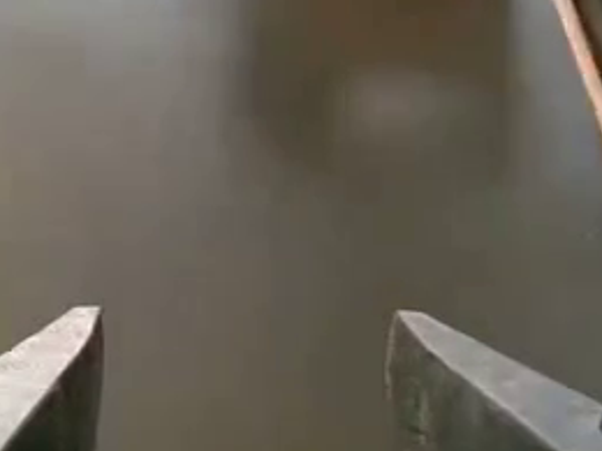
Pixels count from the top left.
Along the viewing direction, how far away is the spot at pixel (151, 75)?

31.3 cm.

Figure out whether the spot at pixel (279, 373) or the spot at pixel (515, 220) is nearer the camera.

The spot at pixel (279, 373), it seems.

Give me the direct distance from the spot at pixel (501, 142) to the spot at pixel (279, 373).

Just about 15.6 cm.

